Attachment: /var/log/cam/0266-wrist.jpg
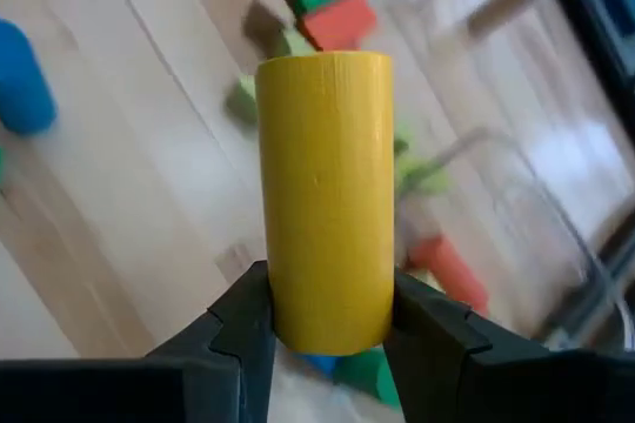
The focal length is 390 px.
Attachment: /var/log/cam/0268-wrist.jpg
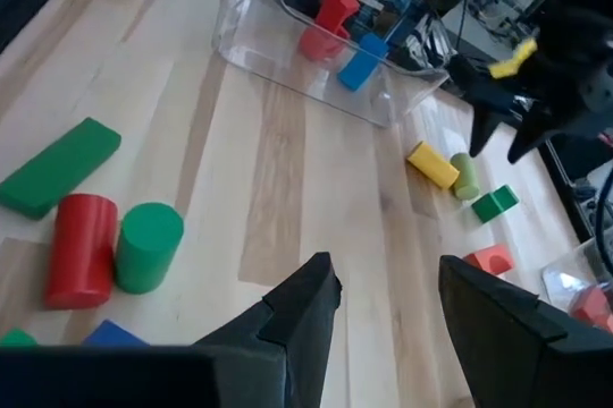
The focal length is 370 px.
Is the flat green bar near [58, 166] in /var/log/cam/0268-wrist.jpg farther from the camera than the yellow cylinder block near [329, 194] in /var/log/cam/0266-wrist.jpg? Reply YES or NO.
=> YES
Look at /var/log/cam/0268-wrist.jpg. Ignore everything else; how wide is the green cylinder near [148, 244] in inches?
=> 1.1
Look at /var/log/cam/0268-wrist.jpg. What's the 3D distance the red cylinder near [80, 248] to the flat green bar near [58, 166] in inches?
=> 2.5
